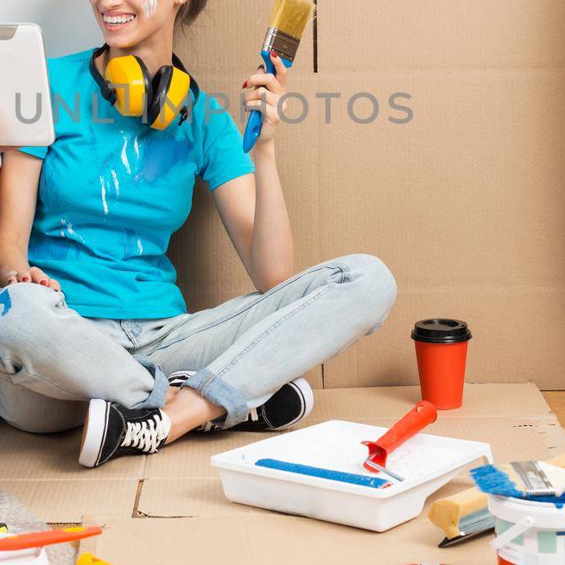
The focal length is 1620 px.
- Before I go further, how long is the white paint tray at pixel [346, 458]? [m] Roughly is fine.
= 0.3
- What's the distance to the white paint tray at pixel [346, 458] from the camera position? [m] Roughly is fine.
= 2.1
